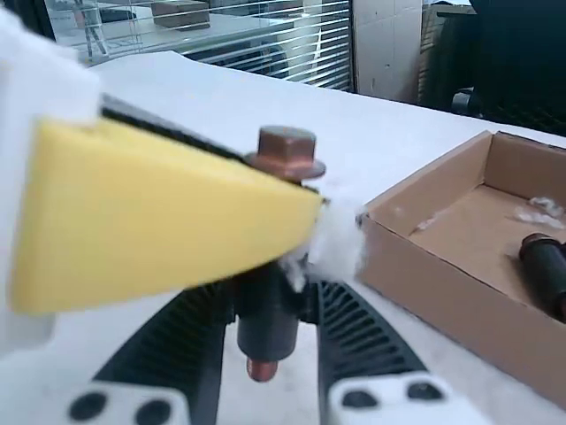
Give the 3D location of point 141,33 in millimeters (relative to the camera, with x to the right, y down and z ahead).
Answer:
(-317, -381, 851)

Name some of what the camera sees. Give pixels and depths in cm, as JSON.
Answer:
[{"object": "black sleeve", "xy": [265, 319], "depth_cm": 11.7}]

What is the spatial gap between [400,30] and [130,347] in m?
1.258

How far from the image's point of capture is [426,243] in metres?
0.239

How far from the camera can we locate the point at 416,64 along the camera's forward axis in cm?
129.9

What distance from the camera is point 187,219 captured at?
6.8 cm

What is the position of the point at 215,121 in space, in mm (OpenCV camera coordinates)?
(-81, -98, 428)

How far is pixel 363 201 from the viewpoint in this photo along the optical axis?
0.288 metres

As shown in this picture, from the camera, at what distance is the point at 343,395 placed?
76 mm

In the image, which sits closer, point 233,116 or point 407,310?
point 407,310

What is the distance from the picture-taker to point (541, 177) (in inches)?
10.51

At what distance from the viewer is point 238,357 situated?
180 millimetres

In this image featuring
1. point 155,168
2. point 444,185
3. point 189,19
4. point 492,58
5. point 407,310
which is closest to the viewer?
point 155,168

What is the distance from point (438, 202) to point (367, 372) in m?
0.195

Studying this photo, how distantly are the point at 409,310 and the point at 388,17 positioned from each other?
3.580 feet

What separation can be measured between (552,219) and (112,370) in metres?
0.267

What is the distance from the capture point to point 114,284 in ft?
0.200

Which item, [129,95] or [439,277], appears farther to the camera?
[129,95]
